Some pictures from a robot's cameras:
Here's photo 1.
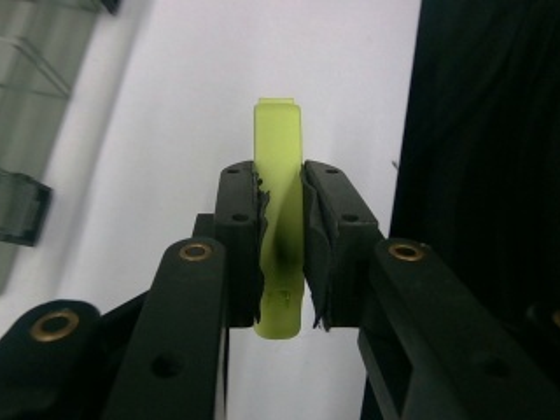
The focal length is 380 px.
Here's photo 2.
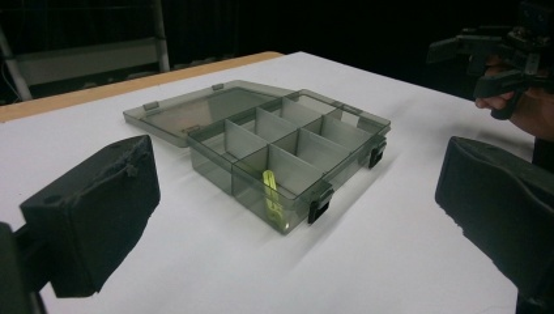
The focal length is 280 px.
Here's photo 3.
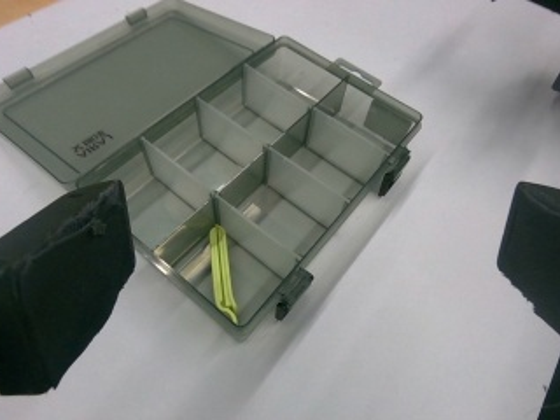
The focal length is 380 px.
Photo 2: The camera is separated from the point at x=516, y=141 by four hundred nineteen millimetres.
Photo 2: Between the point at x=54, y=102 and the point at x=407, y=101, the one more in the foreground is the point at x=54, y=102.
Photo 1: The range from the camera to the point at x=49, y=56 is one hundred fifty millimetres.
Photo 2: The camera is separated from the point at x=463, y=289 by two hundred six millimetres.
